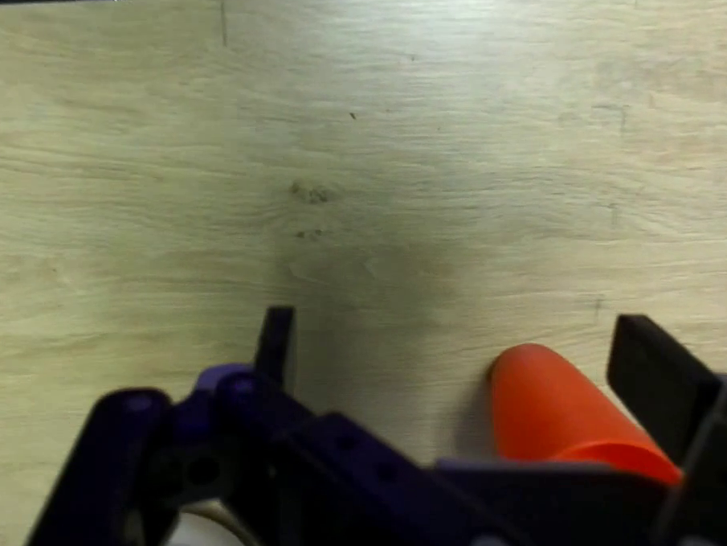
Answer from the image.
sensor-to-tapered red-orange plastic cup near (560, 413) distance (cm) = 29.5
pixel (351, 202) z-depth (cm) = 37.3
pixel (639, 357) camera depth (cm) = 14.9
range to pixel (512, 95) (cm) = 35.5
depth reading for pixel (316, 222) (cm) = 37.7
